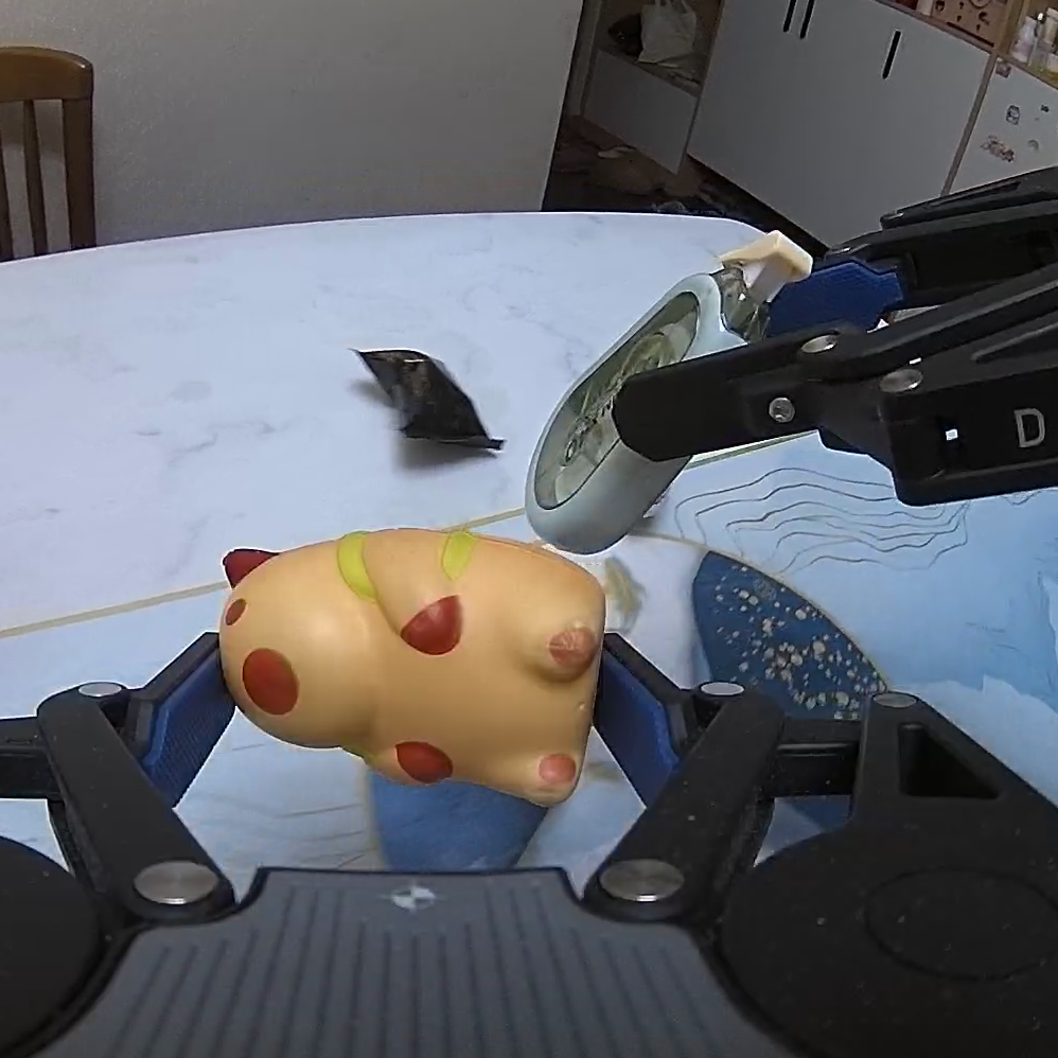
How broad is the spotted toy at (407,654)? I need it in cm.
About 4 centimeters
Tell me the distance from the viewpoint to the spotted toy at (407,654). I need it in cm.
About 12 centimeters
